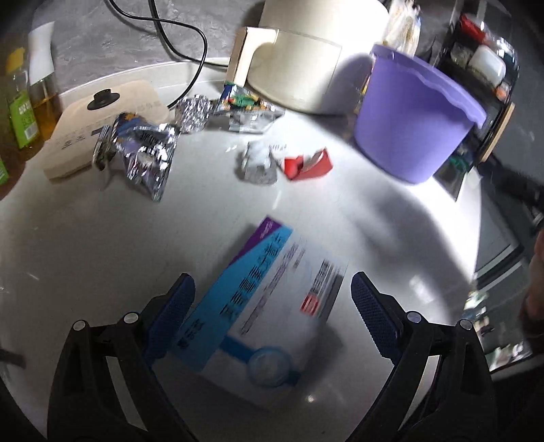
In this picture, how far from the camera is the spot at pixel (398, 278)? Use mm. No need to be exact. Number only. Answer: 159
Estimate depth: the spot at pixel (144, 125). Use mm. No need to be exact. Number only. Answer: 140
Can you tell if the spot at pixel (148, 182) is closer to the camera than the spot at pixel (240, 53)? True or false? Answer: True.
Is the spot at pixel (423, 224) farther from the camera than the spot at pixel (225, 279)? True or false? Answer: True.
Tell me the distance from the camera to the spot at pixel (206, 72). Use mm. No need to be exact. Number only. Answer: 343
distance from the spot at pixel (423, 224) to the spot at pixel (225, 279)? Use mm. No need to be exact. Number only. Answer: 250
how far away is the spot at pixel (206, 72) from the spot at pixel (240, 53)
Use mm. No need to be exact. Number only. Answer: 141
